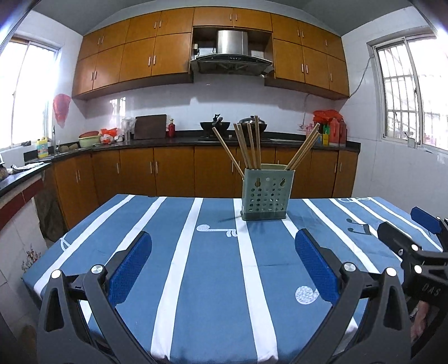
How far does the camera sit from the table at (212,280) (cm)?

26 cm

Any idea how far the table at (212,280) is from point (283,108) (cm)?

222 cm

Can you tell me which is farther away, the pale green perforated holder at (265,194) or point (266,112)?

Point (266,112)

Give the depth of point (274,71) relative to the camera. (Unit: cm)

154 cm

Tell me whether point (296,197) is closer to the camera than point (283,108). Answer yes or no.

Yes

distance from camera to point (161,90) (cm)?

184 cm

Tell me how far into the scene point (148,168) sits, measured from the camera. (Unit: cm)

153 cm

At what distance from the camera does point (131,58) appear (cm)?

136 cm

